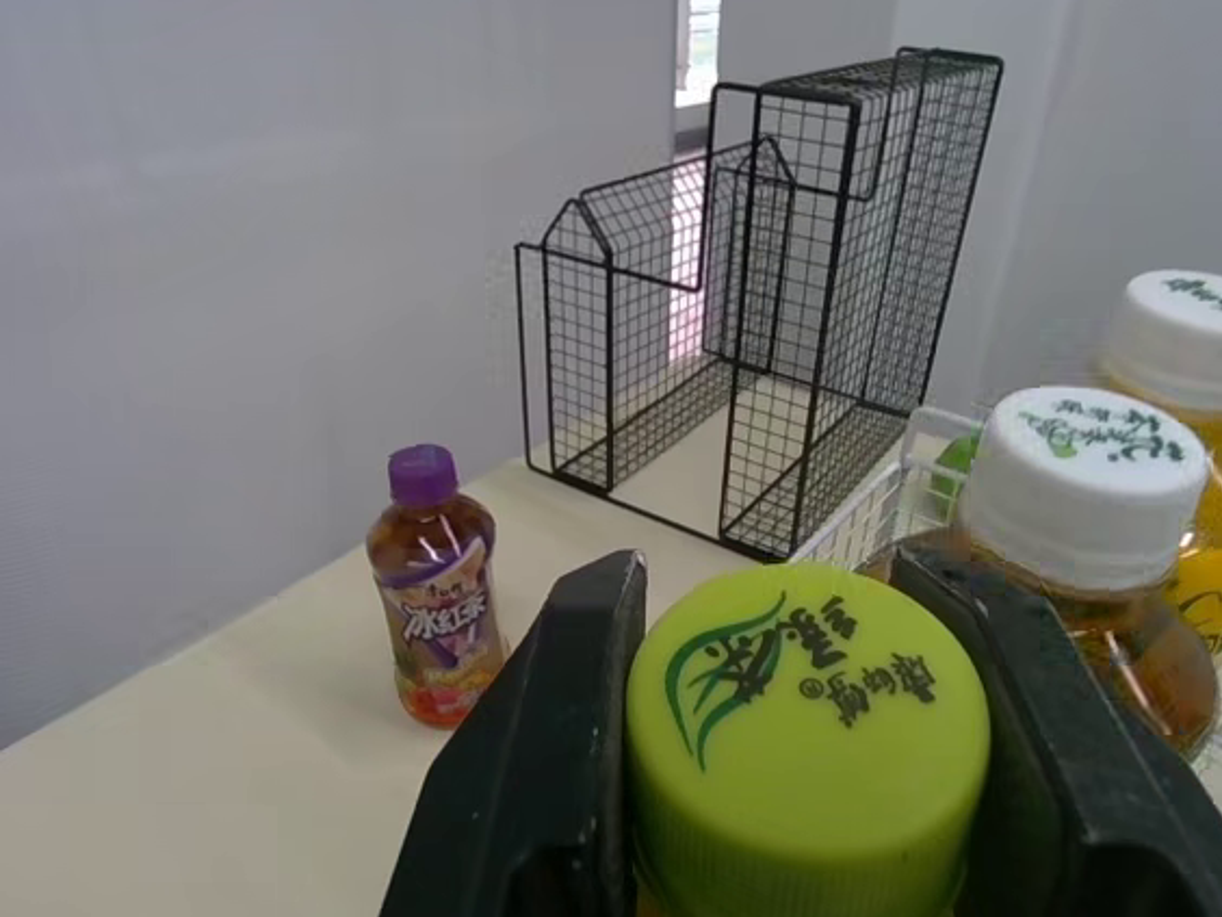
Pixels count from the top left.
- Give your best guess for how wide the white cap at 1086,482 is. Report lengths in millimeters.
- About 27 mm
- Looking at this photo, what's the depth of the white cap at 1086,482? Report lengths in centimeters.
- About 10.2 cm
